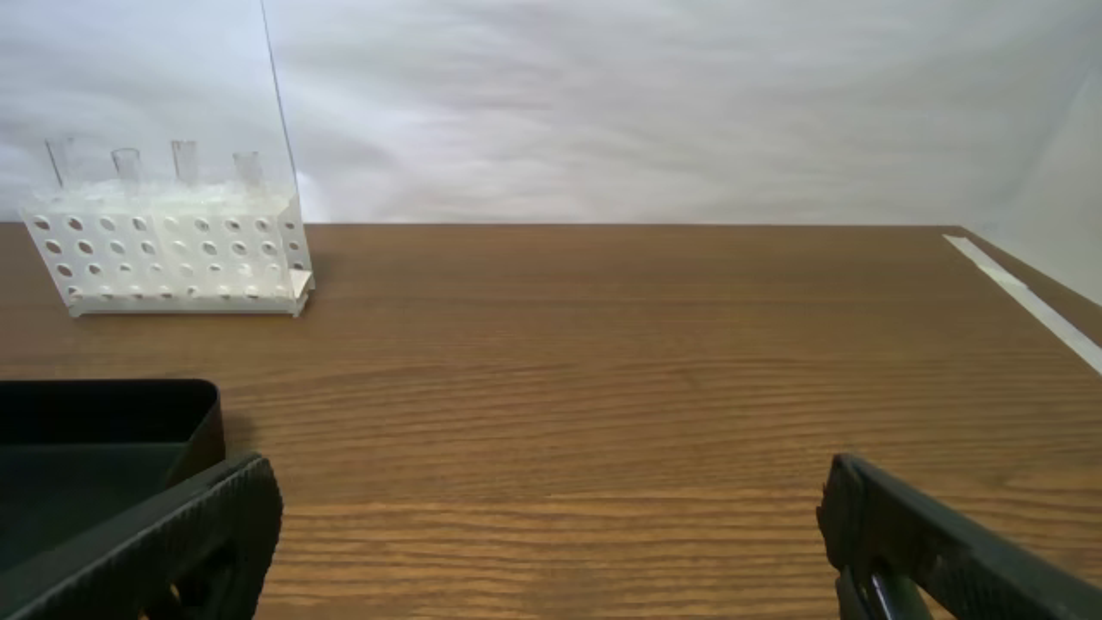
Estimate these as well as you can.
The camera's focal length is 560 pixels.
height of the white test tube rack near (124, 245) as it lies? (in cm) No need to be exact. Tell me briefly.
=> It stands 9 cm high.
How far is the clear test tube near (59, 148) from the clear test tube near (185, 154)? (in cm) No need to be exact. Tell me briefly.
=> It's about 12 cm.
